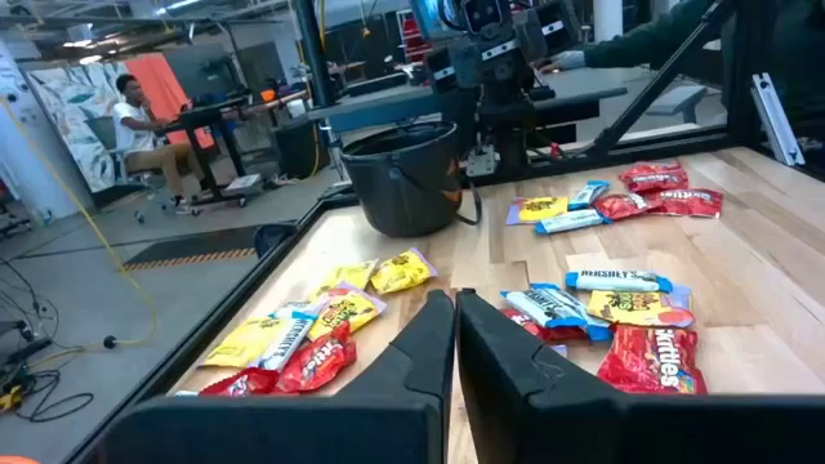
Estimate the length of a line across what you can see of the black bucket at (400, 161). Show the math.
Physical size ≈ 14.4 cm
Opposite edges: (361, 200), (457, 168)
Size in pixels = √((457 − 361)² + (200 − 168)²) = 101 px
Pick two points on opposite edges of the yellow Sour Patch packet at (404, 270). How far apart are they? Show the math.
Physical size ≈ 7.0 cm
Opposite edges: (374, 285), (426, 261)
Size in pixels = √((426 − 374)² + (285 − 261)²) = 57 px
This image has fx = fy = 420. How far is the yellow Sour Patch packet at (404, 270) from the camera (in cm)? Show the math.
Depth = focal length × physical size / size in pixels = 420 × 7.0 / 57 = 51.6 cm
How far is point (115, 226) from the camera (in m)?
4.425
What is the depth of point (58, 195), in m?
4.894
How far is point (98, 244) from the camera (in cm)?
397.8
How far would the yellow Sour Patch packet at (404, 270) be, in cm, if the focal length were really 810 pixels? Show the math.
Depth = focal length × physical size / size in pixels = 810 × 7.0 / 57 = 99.5 cm
